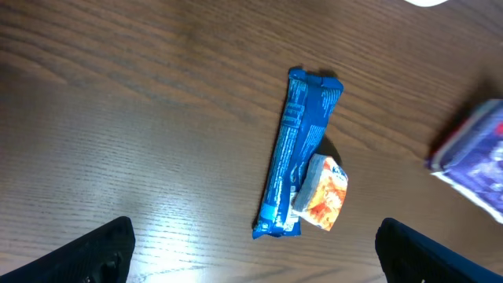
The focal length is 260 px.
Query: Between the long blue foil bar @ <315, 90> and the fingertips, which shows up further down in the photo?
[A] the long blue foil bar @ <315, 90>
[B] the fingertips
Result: B
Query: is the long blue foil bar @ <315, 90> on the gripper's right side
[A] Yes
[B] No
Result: A
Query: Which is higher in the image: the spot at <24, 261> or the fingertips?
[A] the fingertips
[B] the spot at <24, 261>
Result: A
